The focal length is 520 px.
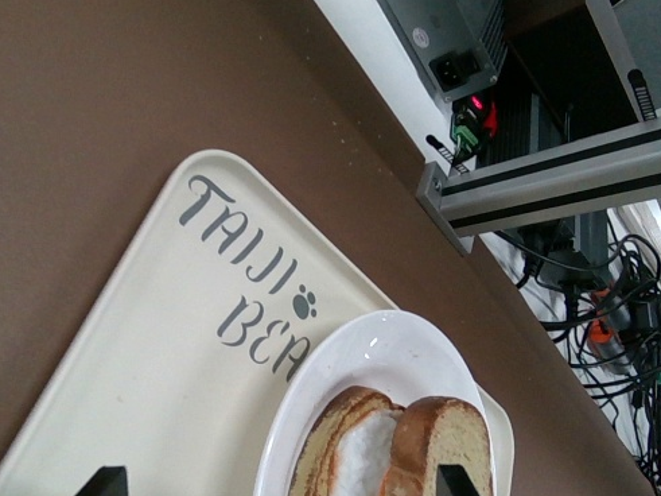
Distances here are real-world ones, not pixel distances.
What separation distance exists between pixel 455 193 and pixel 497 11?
18.2cm

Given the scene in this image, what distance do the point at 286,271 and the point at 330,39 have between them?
177mm

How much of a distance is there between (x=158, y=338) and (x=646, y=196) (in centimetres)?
32.5

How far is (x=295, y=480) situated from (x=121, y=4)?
0.250 meters

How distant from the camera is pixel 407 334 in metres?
0.322

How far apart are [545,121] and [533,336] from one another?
0.732 feet

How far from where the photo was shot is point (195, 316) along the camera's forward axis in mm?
248

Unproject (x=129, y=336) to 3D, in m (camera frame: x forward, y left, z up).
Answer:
(0.222, 0.087, -0.038)

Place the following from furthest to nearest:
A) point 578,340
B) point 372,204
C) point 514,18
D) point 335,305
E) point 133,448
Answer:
point 578,340
point 514,18
point 372,204
point 335,305
point 133,448

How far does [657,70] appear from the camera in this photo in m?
1.728

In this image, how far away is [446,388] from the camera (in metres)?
0.359

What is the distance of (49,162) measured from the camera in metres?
0.211

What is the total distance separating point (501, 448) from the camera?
1.466ft

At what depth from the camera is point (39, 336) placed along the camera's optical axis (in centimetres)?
19.6

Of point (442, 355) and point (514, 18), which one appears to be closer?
point (442, 355)

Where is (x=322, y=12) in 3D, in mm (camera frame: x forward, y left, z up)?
(372, 6, 163)

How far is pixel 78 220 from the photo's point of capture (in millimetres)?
216

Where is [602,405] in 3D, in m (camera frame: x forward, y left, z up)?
(0.722, -0.380, -0.219)

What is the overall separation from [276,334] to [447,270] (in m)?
0.207

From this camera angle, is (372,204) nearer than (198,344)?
No

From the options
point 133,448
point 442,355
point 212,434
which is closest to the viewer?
point 133,448

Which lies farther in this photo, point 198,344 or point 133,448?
point 198,344

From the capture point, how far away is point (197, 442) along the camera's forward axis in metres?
0.236
